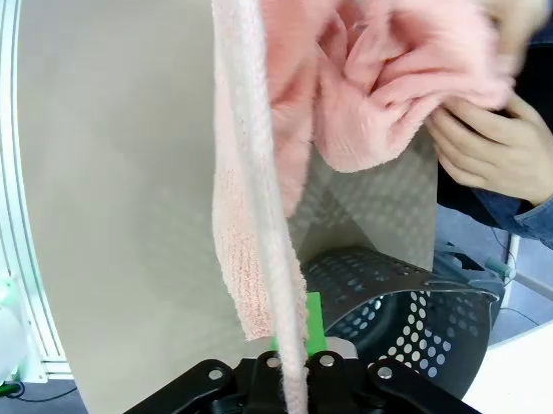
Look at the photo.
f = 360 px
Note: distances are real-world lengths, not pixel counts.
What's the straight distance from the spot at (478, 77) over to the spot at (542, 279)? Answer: Straight line: 1.983 meters.
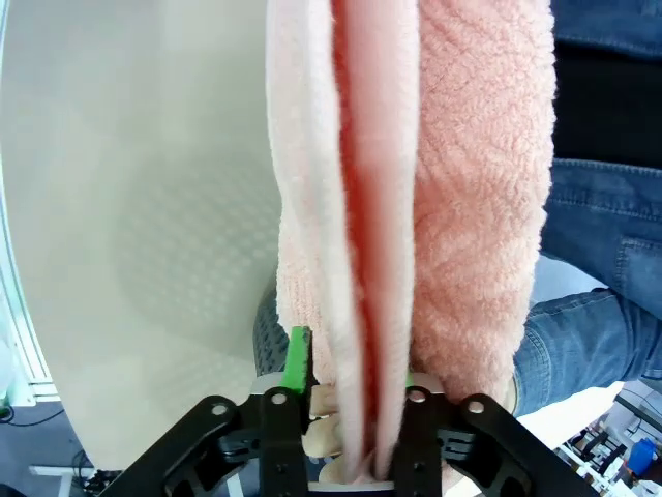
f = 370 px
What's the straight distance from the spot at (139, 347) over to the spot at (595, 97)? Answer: Straight line: 0.641 meters.
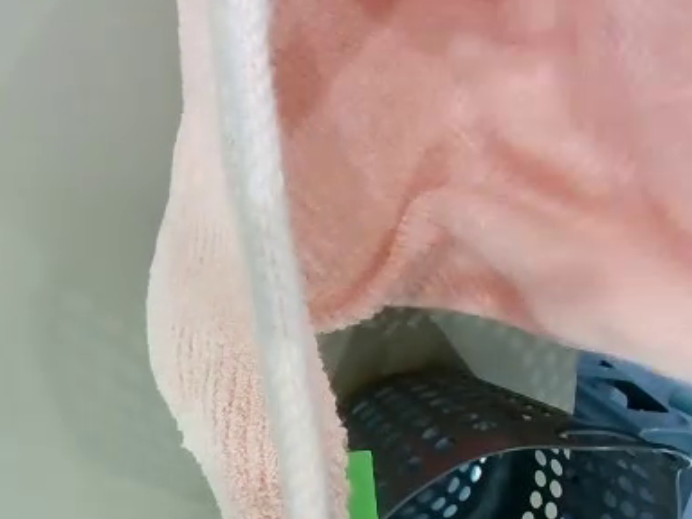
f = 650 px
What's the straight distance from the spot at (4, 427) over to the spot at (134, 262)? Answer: Straight line: 0.164 meters.
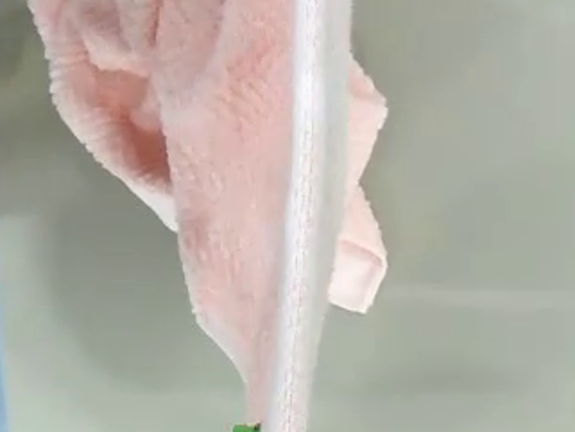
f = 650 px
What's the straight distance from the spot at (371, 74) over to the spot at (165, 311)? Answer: Straight line: 0.243 meters.
